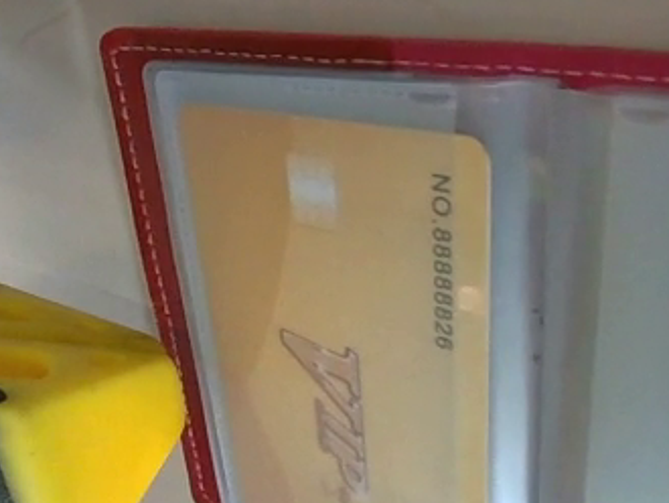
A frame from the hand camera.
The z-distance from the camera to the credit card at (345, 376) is 12.9 centimeters.
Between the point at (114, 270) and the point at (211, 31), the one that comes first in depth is the point at (211, 31).
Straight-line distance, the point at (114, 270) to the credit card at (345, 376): 6.9 centimeters.
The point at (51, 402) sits 10.9 centimeters from the camera.
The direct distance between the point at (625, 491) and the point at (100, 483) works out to 7.6 centimeters.
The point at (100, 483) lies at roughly 11.8 centimeters from the camera.
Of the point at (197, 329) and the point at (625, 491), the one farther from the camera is the point at (197, 329).
